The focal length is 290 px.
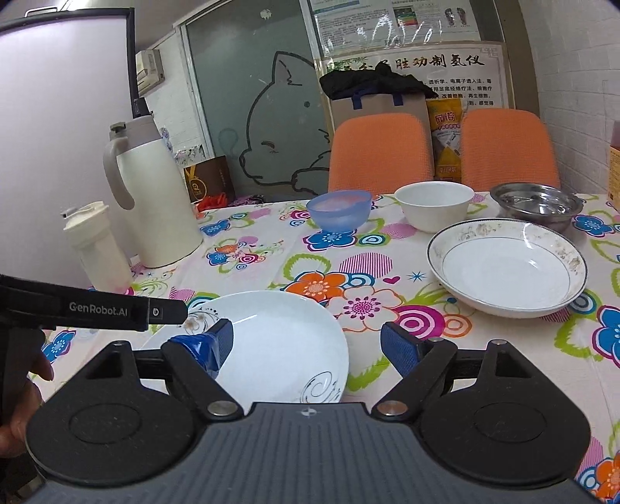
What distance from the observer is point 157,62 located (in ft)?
4.92

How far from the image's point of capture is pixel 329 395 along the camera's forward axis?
15.8 cm

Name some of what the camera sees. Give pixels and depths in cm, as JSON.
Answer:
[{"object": "gold-patterned rimmed plate", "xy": [508, 268], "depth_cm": 25.9}, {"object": "poster", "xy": [461, 64], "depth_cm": 97.5}]

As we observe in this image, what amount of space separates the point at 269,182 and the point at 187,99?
83.6 centimetres

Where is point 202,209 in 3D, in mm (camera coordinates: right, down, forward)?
(-599, -239, 1504)

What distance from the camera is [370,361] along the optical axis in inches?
7.90

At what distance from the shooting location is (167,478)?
0.03m

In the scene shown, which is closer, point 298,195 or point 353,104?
point 353,104

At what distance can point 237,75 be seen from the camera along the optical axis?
1.43 m

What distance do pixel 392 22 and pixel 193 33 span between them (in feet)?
4.04

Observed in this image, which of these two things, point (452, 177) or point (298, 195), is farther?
point (298, 195)

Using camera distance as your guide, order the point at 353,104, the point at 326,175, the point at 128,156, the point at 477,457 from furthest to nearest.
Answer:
the point at 326,175
the point at 353,104
the point at 128,156
the point at 477,457

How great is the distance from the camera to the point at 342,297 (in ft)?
0.93

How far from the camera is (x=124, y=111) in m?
0.58

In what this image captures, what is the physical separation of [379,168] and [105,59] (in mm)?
889

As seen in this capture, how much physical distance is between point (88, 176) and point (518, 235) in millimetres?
819

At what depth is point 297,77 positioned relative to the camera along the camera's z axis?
132.9 cm

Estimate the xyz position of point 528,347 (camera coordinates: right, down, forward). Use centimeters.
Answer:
(16.7, 7.2, 16.7)
